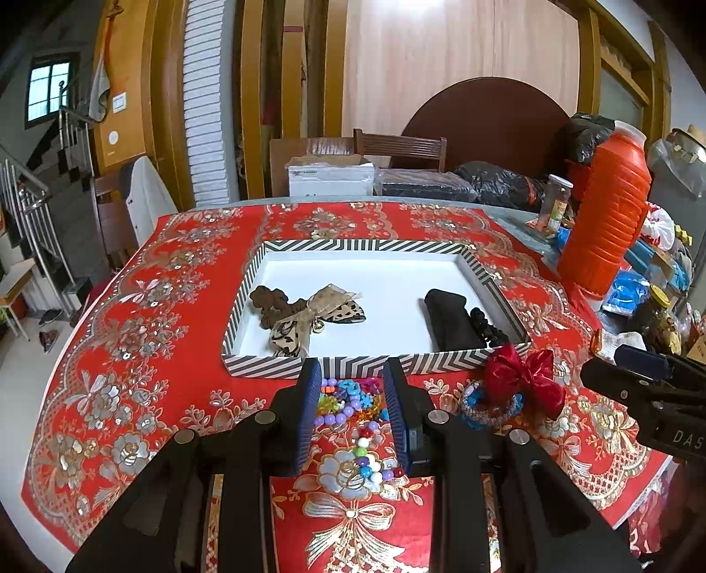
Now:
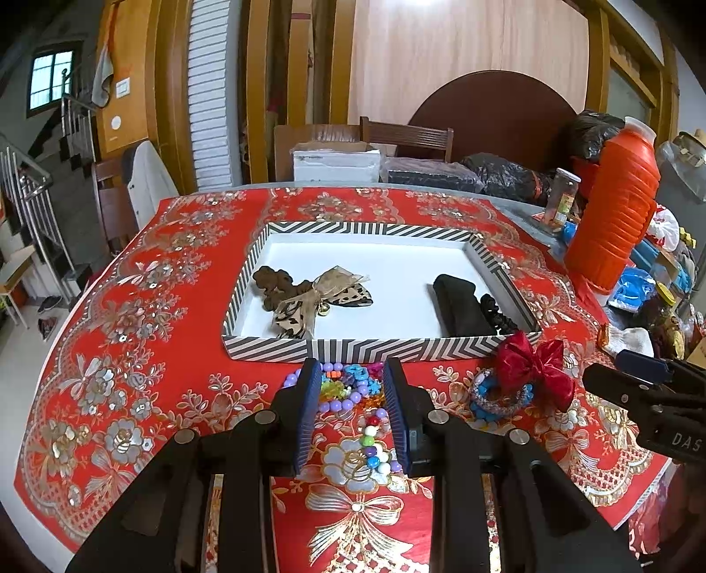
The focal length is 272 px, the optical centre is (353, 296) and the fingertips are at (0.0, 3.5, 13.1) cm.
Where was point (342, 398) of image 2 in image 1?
[336, 411]
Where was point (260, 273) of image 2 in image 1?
[257, 293]
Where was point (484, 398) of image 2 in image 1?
[473, 409]
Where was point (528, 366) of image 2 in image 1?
[517, 377]
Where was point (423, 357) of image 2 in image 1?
[413, 371]
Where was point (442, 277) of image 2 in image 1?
[433, 292]
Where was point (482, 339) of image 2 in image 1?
[471, 352]
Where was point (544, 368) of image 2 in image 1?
[533, 378]
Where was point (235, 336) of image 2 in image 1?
[234, 355]
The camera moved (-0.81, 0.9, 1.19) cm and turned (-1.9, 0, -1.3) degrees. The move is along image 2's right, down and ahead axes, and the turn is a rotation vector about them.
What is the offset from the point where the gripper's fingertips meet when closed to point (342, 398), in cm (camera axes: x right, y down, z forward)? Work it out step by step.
Match in image 1: (336, 411)
Lens distortion: small
Without the rotation = (336, 411) rotated by (1.9, 0, 1.3) degrees = (334, 400)
Parallax in x = 334 - 342 = -8 px, too small to triangulate
Depth ≈ 20.3 cm
Right of the camera ≈ -0.8 cm
Down from the camera ≈ 8.0 cm
From the fingertips = (right, down, depth) - fingertips = (-0.8, 8.0, 20.3) - (0.0, 3.5, 13.1) = (-0.8, 4.5, 7.2) cm
Would closing now pinch that exact spot? no
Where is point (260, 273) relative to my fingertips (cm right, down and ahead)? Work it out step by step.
Match in image 1: (257, 293)
Lens distortion: small
Without the rotation = (257, 293) rotated by (1.9, 0, 1.3) degrees = (257, 282)
Parallax in y = 282 - 273 = 9 px, too small to triangulate
Depth ≈ 28.8 cm
Right of the camera ≈ -10.2 cm
Down from the camera ≈ -2.5 cm
From the fingertips = (right, down, depth) - fingertips = (-10.2, -2.5, 28.8) - (0.0, 3.5, 13.1) = (-10.2, -6.0, 15.7) cm
Would closing now pinch that exact spot? no
